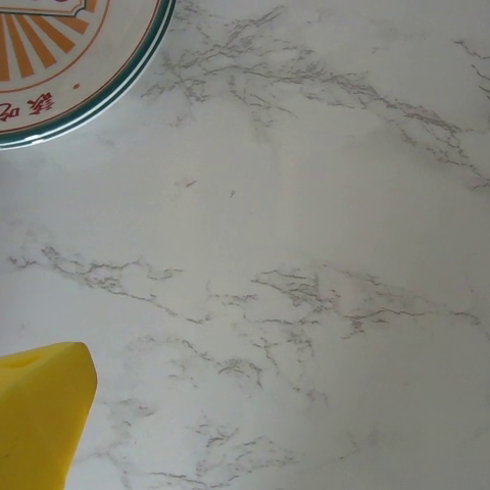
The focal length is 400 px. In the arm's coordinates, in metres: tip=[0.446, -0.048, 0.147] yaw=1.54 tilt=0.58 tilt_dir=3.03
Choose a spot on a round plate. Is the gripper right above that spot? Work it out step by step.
Round plate: pixel (37, 60)
Going straight down, the gripper lands at: (284, 309)
Offset right in the picture: about -0.140 m
Offset up in the picture: about 0.138 m
Picture right, in the arm's axes = (cos(yaw), sin(yaw)) = (cos(1.54), sin(1.54)) = (0.031, 1.000)
Picture up, in the arm's axes = (-sin(yaw), cos(yaw)) = (-1.000, 0.031)
Move = offset right * picture right + offset up * picture up = -0.140 * (0.031, 1.000) + 0.138 * (-1.000, 0.031) = (-0.142, -0.136) m
Goal = tip + move = (0.446, -0.048) + (-0.142, -0.136) = (0.304, -0.184) m
Length of the move = sqrt((-0.142)^2 + (-0.136)^2) = 0.197 m
Lined up (within 0.02 m)? 0.197 >= 0.02, so no
